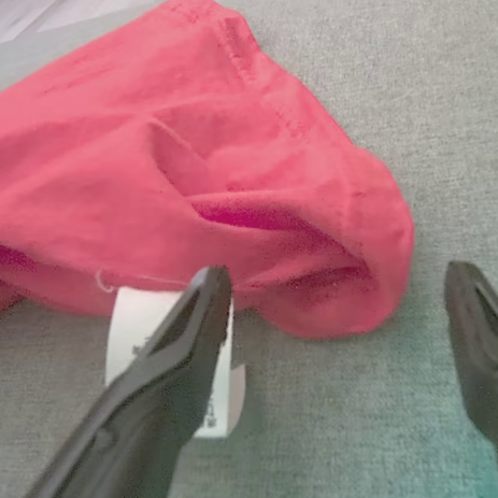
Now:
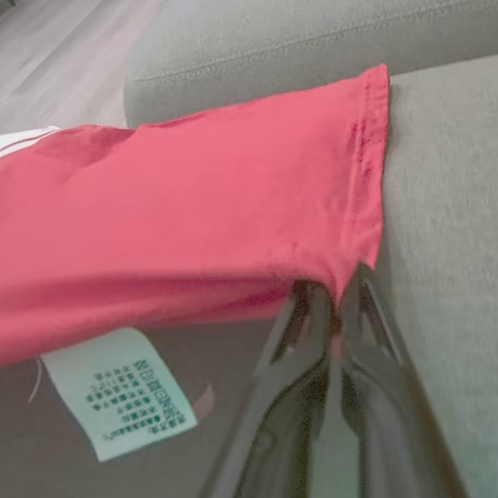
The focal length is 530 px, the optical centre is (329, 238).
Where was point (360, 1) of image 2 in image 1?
out of view
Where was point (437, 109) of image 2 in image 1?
out of view
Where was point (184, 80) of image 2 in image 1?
out of view
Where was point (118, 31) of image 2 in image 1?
out of view
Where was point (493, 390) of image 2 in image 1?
out of view
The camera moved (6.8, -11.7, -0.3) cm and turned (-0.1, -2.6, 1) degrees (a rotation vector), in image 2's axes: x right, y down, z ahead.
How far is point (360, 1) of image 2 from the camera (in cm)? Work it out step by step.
Same point in image 1: out of view, so can't triangulate
Estimated depth ≈ 53.8 cm
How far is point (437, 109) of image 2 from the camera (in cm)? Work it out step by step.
Same point in image 1: out of view, so can't triangulate
Estimated depth ≈ 30.9 cm
